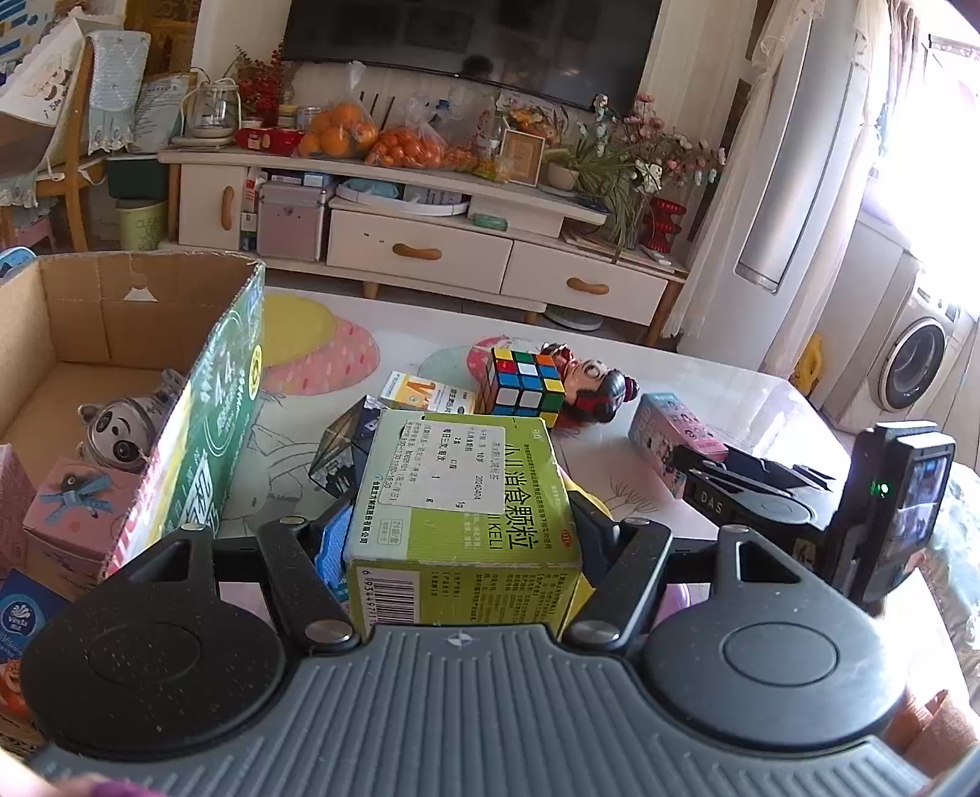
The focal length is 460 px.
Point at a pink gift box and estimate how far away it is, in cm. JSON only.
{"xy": [90, 493], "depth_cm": 13.6}
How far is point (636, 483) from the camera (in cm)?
32.3
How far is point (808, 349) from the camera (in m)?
1.522
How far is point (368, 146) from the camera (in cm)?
108.3
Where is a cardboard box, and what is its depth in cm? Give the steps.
Position in the image: (460, 532)
Endpoints: (352, 521), (573, 523)
Apparent span = √((573 − 352)² + (523 − 521)²) = 221 px
Real span ≈ 6.0 cm
Depth = focal length × real span / apparent span = 460 × 6.0 / 221 = 12.5 cm
